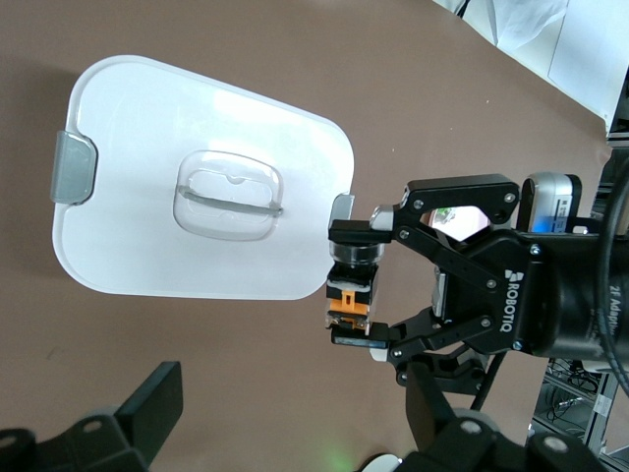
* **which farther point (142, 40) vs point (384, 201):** Point (384, 201)
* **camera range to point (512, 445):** 10.4 centimeters
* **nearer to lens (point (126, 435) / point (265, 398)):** Point (126, 435)
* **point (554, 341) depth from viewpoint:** 21.5 centimeters
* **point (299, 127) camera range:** 45.6 centimeters
